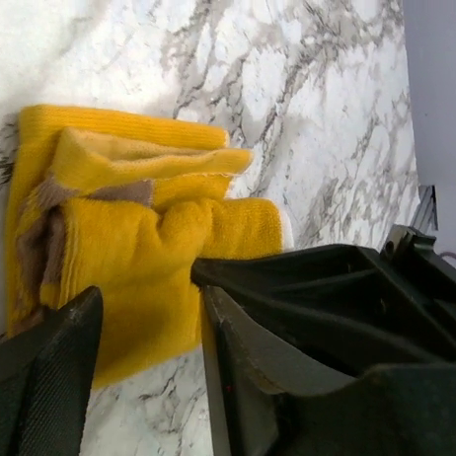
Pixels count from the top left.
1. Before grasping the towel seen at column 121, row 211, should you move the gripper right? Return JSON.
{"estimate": false}
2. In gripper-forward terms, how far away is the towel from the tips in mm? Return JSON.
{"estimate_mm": 32}
